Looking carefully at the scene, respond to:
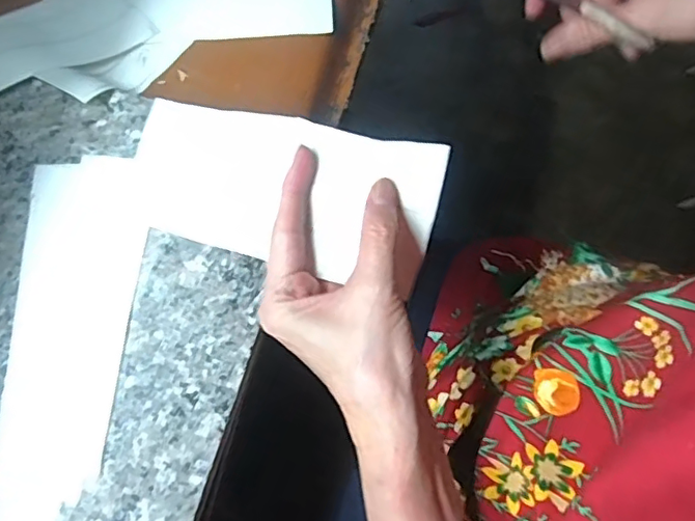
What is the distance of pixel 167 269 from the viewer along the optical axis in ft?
1.050

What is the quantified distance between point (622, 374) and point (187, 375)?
0.219m

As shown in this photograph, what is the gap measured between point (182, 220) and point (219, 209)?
0.88 inches

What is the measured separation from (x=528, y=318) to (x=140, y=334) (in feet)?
0.830

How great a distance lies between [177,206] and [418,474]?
189 millimetres

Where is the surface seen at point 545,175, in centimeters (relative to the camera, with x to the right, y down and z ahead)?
(34.8, -15.1, 103.9)

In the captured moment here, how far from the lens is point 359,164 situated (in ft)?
0.992

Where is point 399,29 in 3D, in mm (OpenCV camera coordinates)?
(94, -420, 1033)

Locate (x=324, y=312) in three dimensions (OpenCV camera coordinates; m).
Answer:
(-0.012, 0.024, 0.276)

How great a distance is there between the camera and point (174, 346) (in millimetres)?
313

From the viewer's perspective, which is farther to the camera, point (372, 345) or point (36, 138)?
point (36, 138)

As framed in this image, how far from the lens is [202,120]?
0.330 m

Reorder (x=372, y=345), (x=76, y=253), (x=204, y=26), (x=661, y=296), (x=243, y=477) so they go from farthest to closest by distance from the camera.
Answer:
(x=243, y=477) > (x=204, y=26) > (x=76, y=253) > (x=661, y=296) > (x=372, y=345)

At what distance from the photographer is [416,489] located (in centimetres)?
26.5

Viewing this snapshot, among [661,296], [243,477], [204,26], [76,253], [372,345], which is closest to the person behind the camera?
[372,345]

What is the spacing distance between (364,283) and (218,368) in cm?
10.1

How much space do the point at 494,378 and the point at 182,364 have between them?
7.79 inches

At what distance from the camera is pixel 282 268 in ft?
0.940

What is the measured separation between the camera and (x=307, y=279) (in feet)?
0.963

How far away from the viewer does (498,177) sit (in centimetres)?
102.4

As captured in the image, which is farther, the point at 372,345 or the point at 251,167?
the point at 251,167

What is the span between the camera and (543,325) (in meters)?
0.390

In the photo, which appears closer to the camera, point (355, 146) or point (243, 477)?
point (355, 146)
